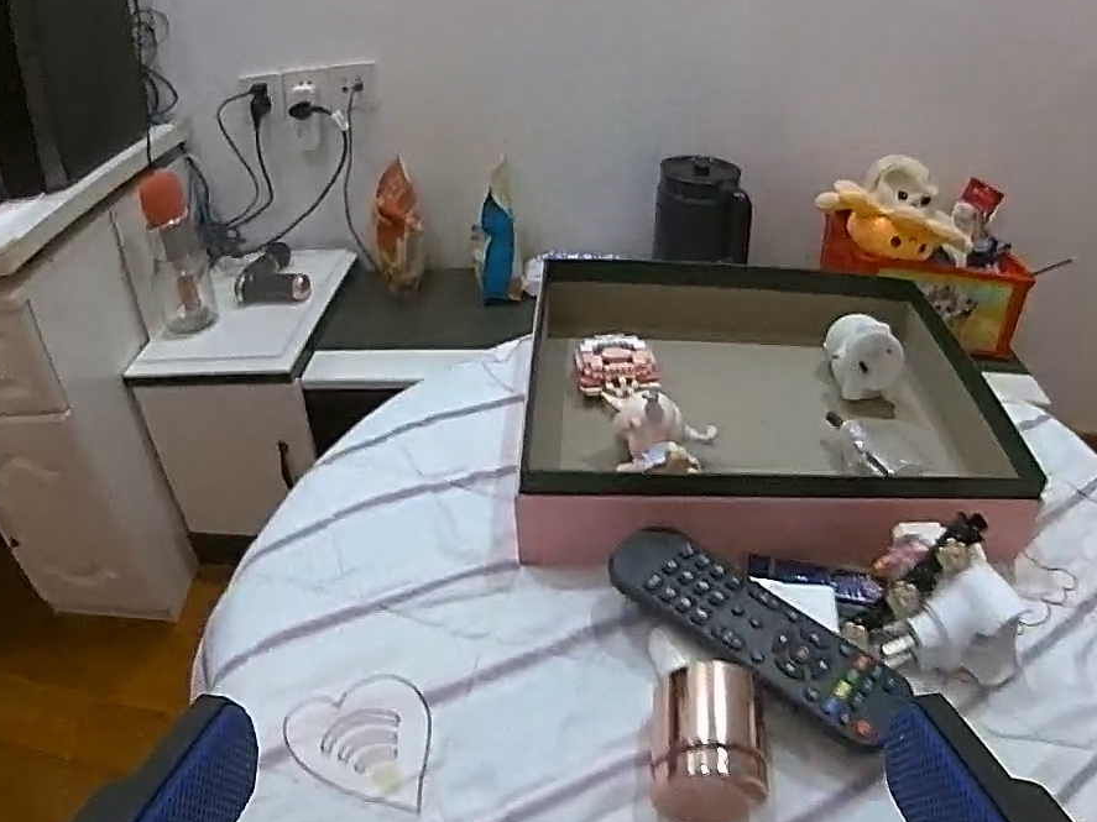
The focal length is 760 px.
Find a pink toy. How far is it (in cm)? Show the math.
Pixel: (615, 365)
Opposite edges: (575, 381), (651, 350)
Span in the image = √((651 − 575)² + (381 − 350)²) = 82 px
Actual span ≈ 5.3 cm
Distance from the camera = focal length × actual span / span in the image = 760 × 5.3 / 82 = 49.1 cm
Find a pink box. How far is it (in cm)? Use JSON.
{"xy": [769, 525], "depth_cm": 36.3}
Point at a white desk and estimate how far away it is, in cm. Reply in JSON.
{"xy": [3, 362], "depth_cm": 83.1}
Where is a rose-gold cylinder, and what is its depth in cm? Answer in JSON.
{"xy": [704, 754], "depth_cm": 26.6}
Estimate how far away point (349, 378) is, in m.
1.061
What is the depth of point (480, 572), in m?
0.376
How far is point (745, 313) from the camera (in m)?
0.537
